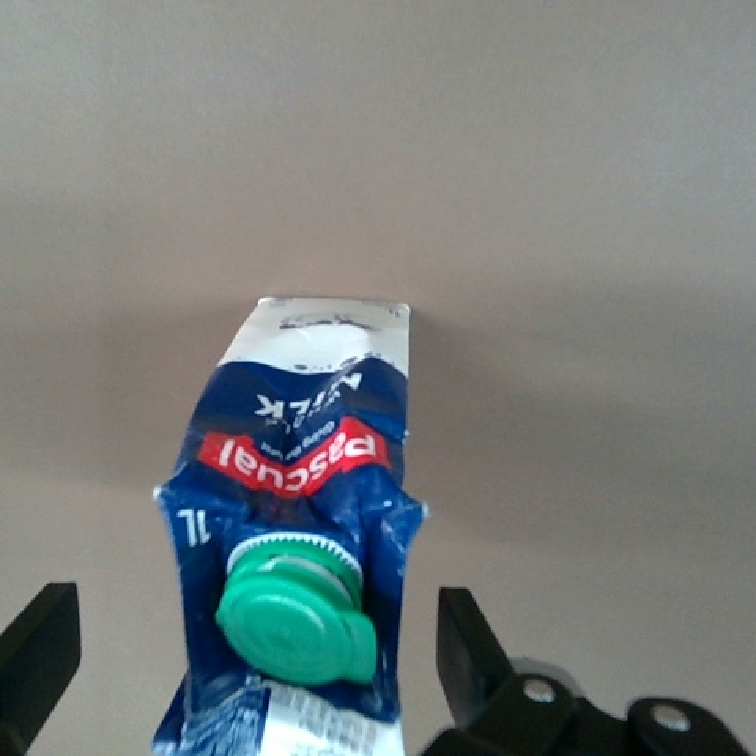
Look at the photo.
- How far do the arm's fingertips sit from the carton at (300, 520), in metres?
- It measures 0.041 metres.
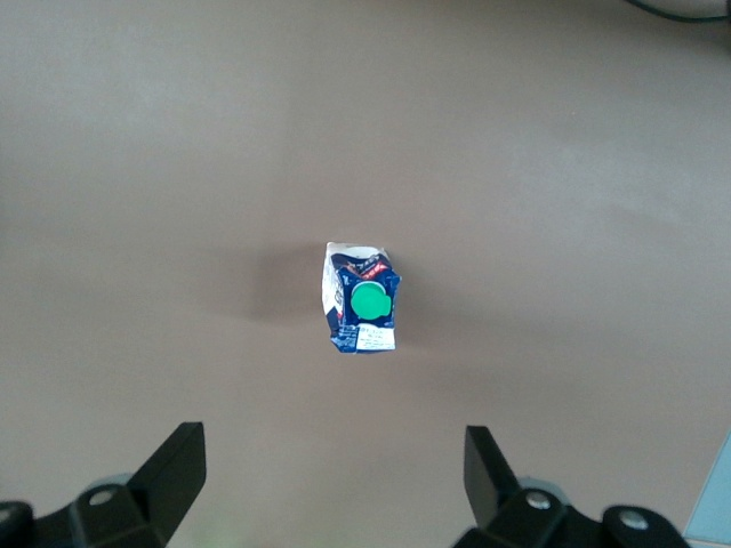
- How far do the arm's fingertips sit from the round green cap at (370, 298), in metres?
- It measures 0.235 metres.
